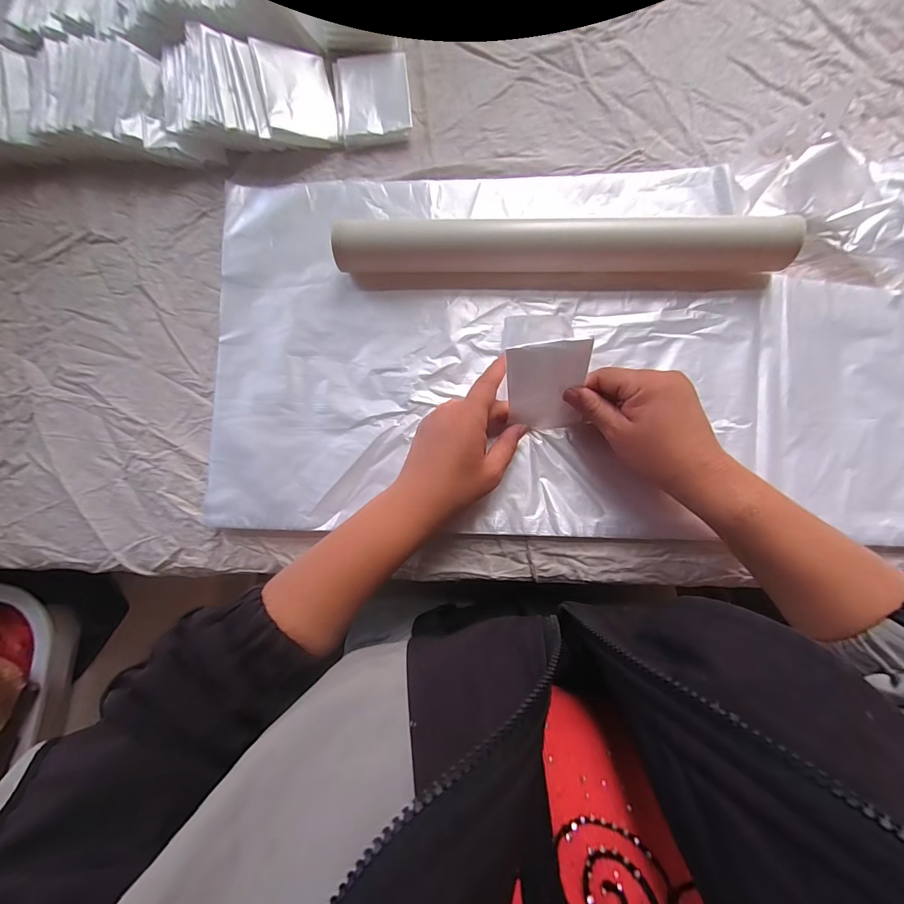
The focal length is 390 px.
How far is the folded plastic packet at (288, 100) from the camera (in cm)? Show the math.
Opposite edges: (249, 40), (337, 143)
Actual size ≈ 12.5 cm
Size in pixels = sqrt((337 - 249)^2 + (143 - 40)^2) = 135 px
Depth = focal length * actual size / size in pixels = 390 * 12.5 / 135 = 36.1 cm
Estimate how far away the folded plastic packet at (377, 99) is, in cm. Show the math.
Opposite edges: (367, 54), (378, 145)
Actual size ≈ 8.7 cm
Size in pixels = sqrt((378 - 367)^2 + (145 - 54)^2) = 92 px
Depth = focal length * actual size / size in pixels = 390 * 8.7 / 92 = 36.9 cm
